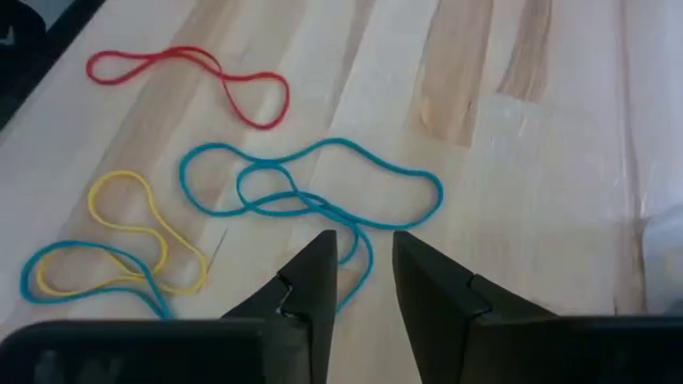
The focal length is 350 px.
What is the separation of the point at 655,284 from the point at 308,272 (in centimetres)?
21.2

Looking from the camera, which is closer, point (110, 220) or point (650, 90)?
point (110, 220)

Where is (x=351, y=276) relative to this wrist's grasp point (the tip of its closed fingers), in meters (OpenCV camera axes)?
(-0.004, 0.026, 0.072)

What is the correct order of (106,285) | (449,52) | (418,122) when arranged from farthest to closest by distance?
(449,52)
(418,122)
(106,285)

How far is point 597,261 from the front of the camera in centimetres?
18.9

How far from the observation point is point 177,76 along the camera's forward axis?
22.5 centimetres

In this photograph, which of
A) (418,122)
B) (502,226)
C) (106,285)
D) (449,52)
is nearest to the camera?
(106,285)

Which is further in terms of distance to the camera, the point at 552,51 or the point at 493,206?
the point at 552,51

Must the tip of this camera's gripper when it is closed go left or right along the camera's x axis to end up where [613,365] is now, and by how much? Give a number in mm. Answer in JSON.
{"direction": "right", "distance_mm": 18}

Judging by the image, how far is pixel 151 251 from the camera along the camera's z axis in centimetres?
18.2

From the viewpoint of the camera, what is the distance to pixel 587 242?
7.62 inches

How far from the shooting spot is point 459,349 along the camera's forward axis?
65mm

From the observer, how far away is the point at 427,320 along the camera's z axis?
80mm

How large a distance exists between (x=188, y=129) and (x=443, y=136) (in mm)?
157

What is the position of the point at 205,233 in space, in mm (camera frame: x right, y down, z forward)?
(-72, 23, 187)

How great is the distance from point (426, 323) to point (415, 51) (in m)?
0.21

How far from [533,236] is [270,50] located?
7.97 inches

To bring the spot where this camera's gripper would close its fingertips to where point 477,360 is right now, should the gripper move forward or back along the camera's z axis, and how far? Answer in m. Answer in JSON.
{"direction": "back", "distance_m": 0.050}

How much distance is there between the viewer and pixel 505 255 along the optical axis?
189mm

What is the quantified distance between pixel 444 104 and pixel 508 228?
88mm

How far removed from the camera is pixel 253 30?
0.24 meters

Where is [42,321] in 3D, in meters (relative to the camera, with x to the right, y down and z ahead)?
(-0.149, 0.065, 0.172)

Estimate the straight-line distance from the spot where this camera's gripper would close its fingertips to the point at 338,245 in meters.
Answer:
0.08

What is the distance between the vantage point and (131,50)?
0.23m

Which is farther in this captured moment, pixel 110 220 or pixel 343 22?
pixel 343 22

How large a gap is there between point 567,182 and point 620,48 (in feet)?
0.42

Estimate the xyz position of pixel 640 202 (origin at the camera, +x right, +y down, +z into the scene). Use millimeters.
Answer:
(179, 7, 205)
